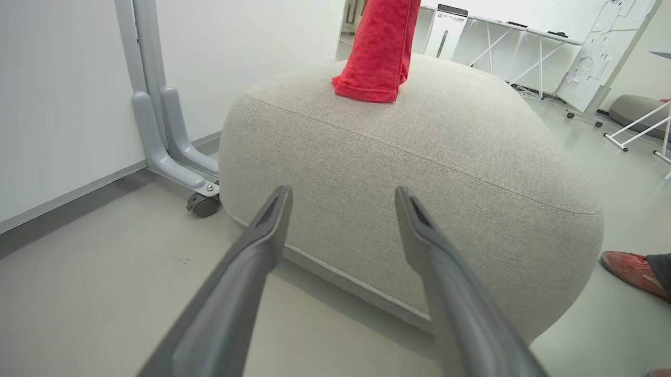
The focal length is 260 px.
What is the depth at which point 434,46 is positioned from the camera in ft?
8.93

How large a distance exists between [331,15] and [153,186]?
1001 mm

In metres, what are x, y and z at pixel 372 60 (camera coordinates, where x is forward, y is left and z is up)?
(0.339, -0.050, 0.159)

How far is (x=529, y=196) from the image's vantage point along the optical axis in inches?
10.85

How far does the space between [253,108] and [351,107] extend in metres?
0.14

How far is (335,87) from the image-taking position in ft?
1.21

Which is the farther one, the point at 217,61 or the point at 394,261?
the point at 217,61

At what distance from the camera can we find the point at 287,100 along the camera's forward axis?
36.0 cm

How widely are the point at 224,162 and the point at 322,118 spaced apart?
0.19m

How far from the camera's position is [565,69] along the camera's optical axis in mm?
2683

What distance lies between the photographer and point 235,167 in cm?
39.7

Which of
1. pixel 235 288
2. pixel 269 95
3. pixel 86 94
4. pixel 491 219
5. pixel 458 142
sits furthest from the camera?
pixel 86 94

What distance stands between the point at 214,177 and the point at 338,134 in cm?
43.4

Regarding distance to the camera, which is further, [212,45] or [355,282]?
[212,45]

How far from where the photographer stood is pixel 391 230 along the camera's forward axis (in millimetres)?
316

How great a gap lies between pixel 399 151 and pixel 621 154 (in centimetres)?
245.9

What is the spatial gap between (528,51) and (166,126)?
3.44 metres

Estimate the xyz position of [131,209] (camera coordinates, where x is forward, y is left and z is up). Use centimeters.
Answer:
(55.6, 45.4, -6.4)

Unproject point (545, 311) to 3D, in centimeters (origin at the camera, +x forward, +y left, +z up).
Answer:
(29.4, -25.1, -15.7)

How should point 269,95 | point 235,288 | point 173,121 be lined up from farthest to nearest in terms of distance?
1. point 173,121
2. point 269,95
3. point 235,288

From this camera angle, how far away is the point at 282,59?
0.93 meters

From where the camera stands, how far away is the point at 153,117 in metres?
0.56

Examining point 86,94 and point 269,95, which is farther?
point 86,94
